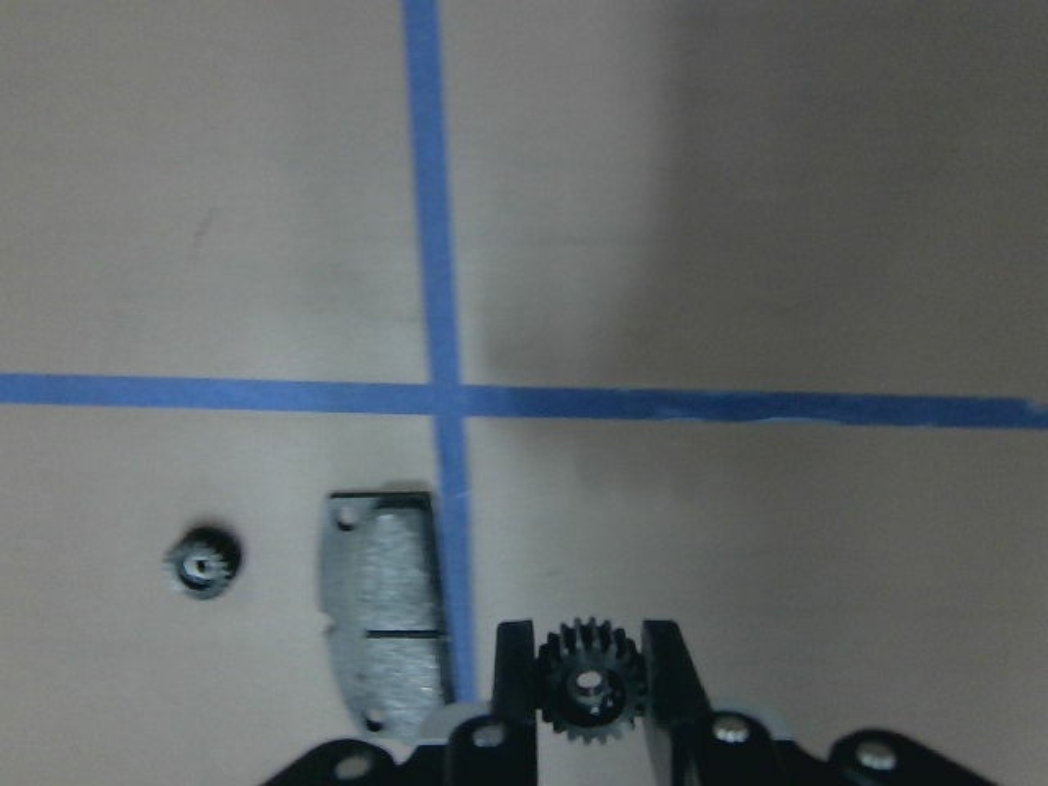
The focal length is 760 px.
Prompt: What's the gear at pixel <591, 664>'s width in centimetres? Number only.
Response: 1.9

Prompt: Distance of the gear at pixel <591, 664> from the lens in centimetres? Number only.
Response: 14.1

